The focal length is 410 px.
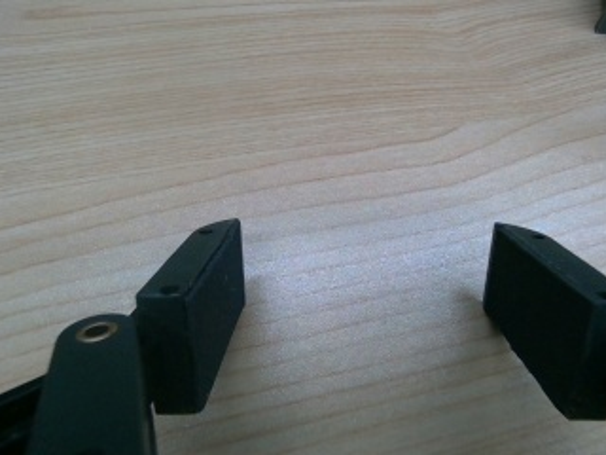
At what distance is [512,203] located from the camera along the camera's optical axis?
121 millimetres

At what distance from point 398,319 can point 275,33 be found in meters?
0.120

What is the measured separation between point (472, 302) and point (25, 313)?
0.384 feet

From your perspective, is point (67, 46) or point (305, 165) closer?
point (305, 165)

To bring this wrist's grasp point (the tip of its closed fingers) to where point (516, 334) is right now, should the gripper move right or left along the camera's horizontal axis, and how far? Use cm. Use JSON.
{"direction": "right", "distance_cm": 2.7}

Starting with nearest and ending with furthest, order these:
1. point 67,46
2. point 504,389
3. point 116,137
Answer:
point 504,389 → point 116,137 → point 67,46

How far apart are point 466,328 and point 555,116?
0.086 m

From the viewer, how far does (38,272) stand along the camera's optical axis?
116mm

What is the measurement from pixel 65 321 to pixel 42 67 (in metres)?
0.103

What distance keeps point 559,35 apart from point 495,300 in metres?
0.127

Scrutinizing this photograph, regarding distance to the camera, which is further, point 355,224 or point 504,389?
point 355,224

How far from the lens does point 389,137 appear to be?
13.5cm

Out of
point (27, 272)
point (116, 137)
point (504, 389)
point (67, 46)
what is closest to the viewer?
point (504, 389)

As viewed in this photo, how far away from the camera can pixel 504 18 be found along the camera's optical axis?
0.535ft

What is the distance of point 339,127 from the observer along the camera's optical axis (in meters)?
0.138

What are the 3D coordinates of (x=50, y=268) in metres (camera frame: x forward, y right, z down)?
(0.116, -0.069, 0.011)

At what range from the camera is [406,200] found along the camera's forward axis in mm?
123

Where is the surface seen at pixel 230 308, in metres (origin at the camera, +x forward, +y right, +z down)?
(0.084, -0.015, 0.016)

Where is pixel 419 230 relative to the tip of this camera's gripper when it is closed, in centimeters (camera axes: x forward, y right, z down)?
(0.5, 1.8, -0.7)

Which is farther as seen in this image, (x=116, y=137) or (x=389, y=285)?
(x=116, y=137)

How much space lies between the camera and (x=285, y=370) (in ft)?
0.330

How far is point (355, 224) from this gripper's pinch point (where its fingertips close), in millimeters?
11

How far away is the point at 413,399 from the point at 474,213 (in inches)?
2.24

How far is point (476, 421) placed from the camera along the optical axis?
0.093 meters

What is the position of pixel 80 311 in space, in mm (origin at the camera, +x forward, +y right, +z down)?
(110, -58, 22)

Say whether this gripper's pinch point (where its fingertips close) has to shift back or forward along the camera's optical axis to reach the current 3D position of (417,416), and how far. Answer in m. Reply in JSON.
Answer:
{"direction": "back", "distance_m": 0.019}

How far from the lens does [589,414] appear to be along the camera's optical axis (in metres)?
0.066
